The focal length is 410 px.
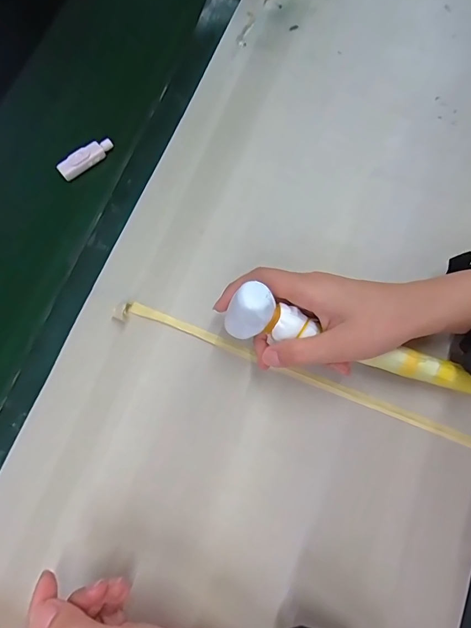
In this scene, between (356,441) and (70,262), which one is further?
(70,262)

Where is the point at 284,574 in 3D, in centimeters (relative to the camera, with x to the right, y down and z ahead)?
(3.7, 19.8, 30.6)

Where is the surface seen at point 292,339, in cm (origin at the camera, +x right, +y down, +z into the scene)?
(4.2, 1.9, 29.7)

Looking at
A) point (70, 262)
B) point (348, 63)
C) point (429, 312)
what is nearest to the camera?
point (429, 312)

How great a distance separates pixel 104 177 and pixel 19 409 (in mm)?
226

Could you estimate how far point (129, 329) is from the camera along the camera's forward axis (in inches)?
13.97

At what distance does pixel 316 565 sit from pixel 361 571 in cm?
3.6

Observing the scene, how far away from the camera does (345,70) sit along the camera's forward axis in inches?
16.92

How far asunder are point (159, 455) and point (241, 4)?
45.1 centimetres

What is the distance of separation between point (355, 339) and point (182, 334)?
5.90 inches

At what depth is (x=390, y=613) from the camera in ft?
0.995

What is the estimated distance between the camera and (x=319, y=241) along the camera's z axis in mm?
396

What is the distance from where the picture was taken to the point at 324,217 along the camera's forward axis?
0.402 meters

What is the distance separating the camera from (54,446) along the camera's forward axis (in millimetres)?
332

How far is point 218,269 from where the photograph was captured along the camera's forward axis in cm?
37.8

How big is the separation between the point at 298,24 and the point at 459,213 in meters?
0.266

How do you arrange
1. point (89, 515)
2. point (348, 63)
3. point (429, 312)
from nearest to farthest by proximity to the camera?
point (429, 312)
point (89, 515)
point (348, 63)

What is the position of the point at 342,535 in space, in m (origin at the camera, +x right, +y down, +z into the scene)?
(0.084, 0.174, 0.315)

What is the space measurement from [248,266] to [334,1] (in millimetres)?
322

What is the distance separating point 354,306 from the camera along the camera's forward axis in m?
0.285

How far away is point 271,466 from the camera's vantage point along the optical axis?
324 mm

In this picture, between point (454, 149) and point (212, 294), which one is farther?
point (454, 149)

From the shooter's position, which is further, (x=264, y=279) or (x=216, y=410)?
(x=216, y=410)
